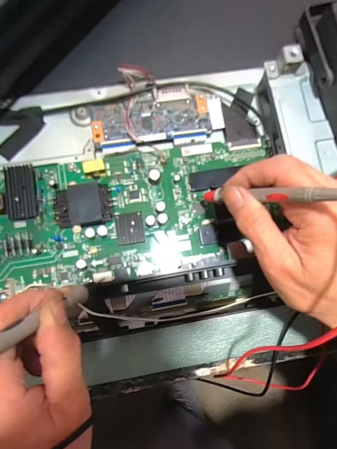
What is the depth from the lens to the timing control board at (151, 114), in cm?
28.6
